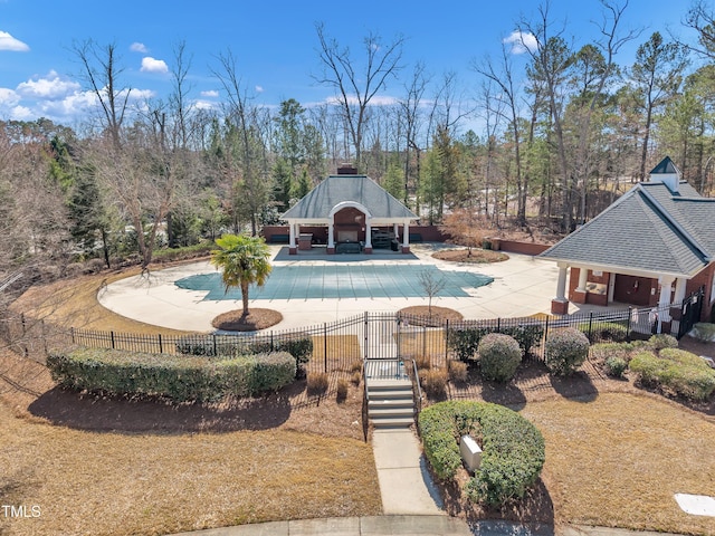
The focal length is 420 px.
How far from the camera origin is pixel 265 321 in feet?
54.3

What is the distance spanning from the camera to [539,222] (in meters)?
43.9

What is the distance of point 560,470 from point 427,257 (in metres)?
22.9

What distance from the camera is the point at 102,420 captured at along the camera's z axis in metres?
10.3

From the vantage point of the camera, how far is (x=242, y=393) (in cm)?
1106

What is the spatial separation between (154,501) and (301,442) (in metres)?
3.06

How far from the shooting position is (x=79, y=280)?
23.7m

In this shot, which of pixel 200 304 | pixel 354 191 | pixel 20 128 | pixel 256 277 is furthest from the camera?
pixel 20 128

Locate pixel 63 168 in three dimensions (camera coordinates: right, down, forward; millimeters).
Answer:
(-32823, -11149, 46906)

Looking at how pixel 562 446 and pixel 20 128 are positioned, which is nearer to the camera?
pixel 562 446

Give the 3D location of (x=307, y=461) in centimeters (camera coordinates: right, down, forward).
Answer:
(-105, 411, 891)

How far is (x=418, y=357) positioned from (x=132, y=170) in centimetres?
2345

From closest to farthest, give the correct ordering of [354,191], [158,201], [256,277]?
1. [256,277]
2. [158,201]
3. [354,191]

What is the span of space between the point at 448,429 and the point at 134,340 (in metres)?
10.0

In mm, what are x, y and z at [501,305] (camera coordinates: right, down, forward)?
(6409, 1671, 18781)

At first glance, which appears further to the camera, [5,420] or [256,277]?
[256,277]

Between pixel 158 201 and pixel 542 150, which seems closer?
pixel 158 201

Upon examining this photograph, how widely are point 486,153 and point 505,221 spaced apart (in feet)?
62.7

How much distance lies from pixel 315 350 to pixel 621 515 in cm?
874

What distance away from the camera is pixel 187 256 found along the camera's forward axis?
101ft

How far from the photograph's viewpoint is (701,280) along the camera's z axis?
16875mm

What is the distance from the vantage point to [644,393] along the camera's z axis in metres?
11.6

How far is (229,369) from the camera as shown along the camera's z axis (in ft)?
35.7
